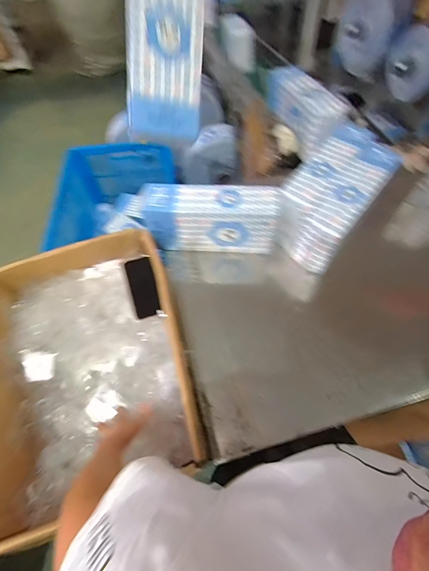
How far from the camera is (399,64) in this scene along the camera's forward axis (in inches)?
56.90

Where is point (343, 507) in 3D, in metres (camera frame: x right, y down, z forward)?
(0.092, 0.159, 0.209)

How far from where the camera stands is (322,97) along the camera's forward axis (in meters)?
0.79

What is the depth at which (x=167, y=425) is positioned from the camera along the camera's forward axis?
0.65m

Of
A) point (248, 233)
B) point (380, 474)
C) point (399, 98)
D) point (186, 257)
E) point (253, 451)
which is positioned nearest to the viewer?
point (380, 474)

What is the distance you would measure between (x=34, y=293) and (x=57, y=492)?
442mm

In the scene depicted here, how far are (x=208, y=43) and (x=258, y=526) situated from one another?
1.88 meters

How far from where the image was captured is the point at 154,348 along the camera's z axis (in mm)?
695

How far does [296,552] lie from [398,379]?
0.56m

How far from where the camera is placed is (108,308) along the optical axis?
0.70 meters

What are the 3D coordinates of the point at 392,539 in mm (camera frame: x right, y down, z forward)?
(120, 171, 196)

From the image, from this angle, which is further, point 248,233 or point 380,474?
point 248,233

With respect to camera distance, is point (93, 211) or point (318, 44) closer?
point (93, 211)

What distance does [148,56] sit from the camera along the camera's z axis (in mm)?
625

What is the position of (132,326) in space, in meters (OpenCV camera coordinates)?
(-0.195, 0.098, 0.692)

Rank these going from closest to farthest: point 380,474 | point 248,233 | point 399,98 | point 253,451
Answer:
point 380,474 < point 253,451 < point 248,233 < point 399,98

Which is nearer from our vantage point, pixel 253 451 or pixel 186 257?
pixel 253 451

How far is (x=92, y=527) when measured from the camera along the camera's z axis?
24.5cm

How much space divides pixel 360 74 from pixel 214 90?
91.6 centimetres

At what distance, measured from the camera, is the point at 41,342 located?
0.68 meters

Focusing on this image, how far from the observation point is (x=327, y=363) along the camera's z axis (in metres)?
0.64

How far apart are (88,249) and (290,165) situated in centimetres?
65.7

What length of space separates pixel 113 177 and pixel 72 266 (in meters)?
1.21
